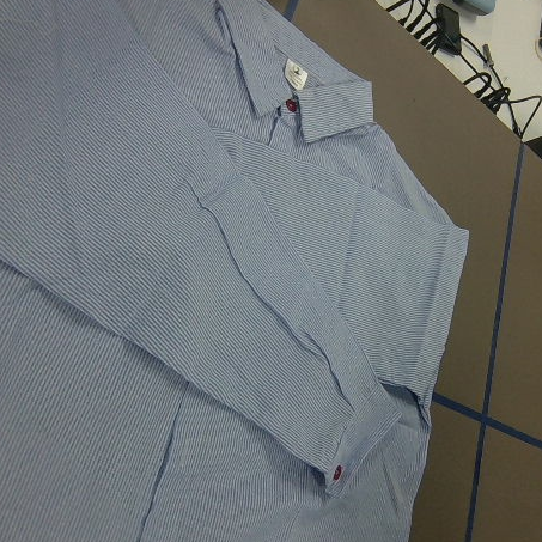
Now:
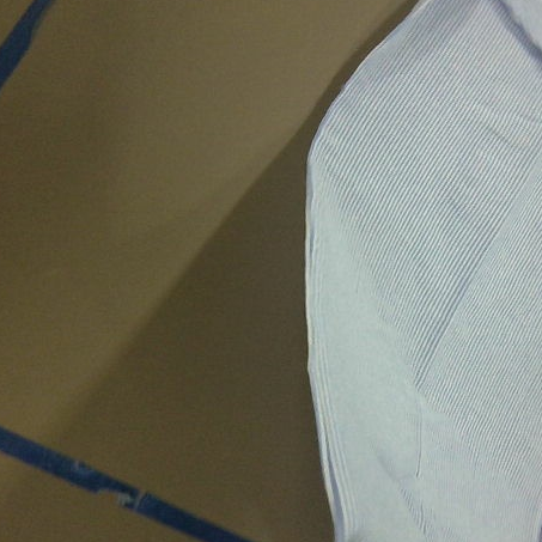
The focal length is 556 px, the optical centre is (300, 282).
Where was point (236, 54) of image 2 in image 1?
out of view
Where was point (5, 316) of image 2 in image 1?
out of view
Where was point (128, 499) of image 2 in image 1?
out of view
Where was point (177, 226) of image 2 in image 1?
out of view
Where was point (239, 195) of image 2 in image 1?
out of view
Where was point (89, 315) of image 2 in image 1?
out of view
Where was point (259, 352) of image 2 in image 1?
out of view
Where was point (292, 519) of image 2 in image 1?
out of view
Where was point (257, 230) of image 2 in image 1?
out of view
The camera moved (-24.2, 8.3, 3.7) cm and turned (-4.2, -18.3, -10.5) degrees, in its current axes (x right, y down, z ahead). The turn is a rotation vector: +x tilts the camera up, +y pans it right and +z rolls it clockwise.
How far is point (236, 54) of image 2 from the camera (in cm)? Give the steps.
In image 1: out of view, so can't triangulate
Depth by eye ≈ 28.7 cm
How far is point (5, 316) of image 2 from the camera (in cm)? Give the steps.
In image 1: out of view, so can't triangulate
Depth by eye ≈ 25.5 cm
